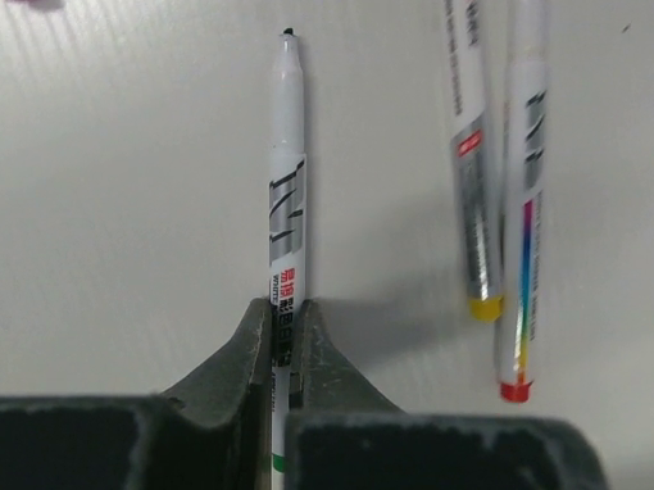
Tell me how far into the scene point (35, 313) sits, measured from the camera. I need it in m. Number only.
0.145
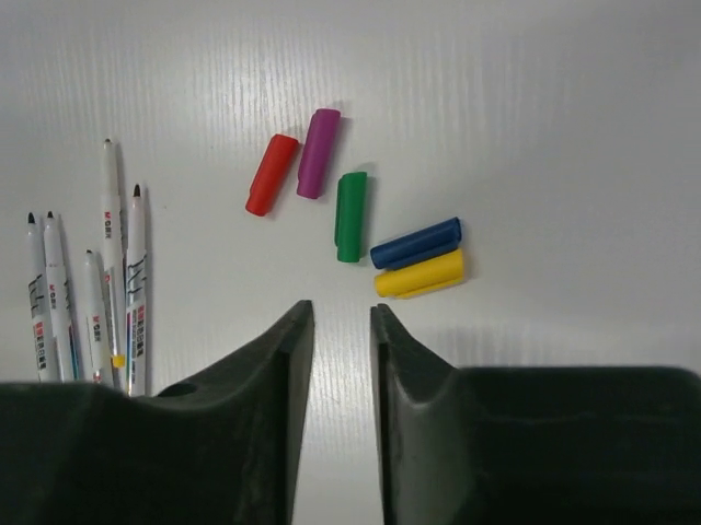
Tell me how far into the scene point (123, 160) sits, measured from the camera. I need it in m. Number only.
0.240
